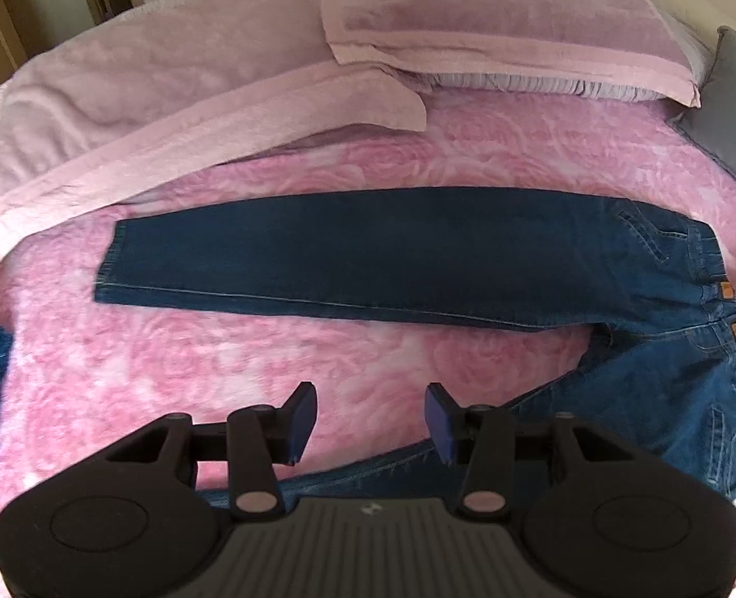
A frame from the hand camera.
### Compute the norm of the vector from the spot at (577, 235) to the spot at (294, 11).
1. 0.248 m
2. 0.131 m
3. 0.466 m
3

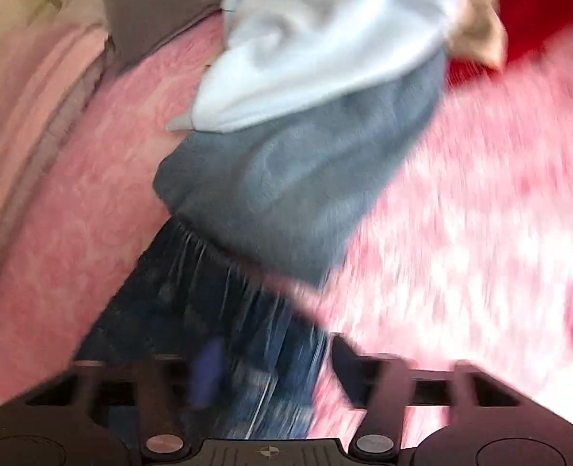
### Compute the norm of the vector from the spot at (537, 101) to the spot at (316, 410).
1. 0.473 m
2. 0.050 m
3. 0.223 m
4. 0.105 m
3

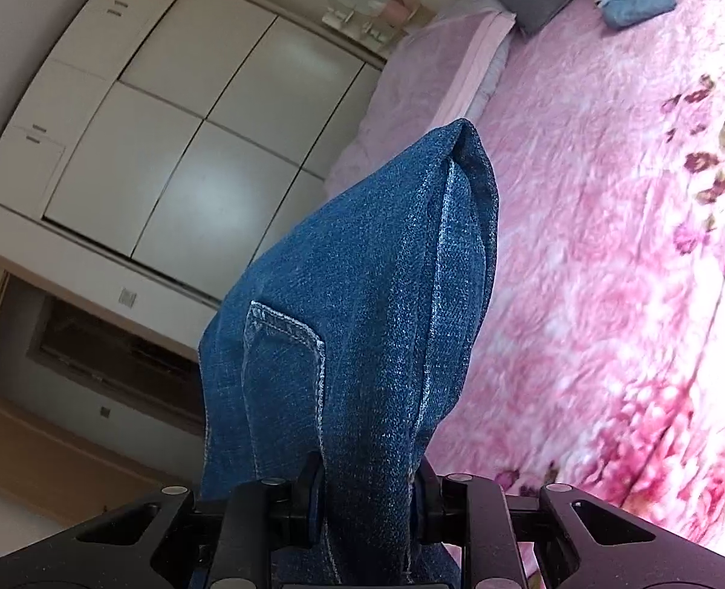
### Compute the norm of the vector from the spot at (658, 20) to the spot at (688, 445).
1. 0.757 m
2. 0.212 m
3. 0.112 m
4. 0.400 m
1

